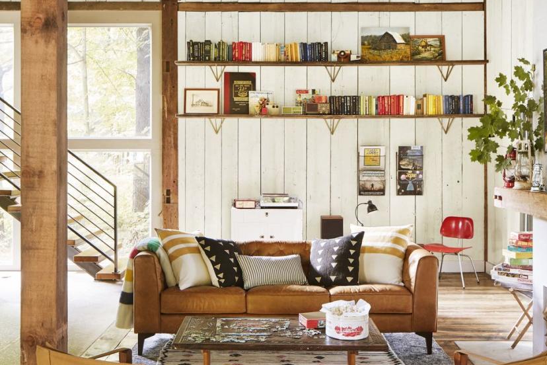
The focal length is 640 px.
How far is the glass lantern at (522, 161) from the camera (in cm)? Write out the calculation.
Endpoints: (525, 139), (523, 188)
True size ≈ 39.5 cm
Apparent size = √((525 - 523)² + (188 - 139)²) = 49 px
Depth = focal length × true size / apparent size = 640 × 39.5 / 49 = 515.9 cm
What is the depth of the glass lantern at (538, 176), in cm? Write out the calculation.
Endpoints: (537, 162), (537, 192)
True size ≈ 22.4 cm
Apparent size = 192 - 162 = 30 px
Depth = focal length × true size / apparent size = 640 × 22.4 / 30 = 477.9 cm
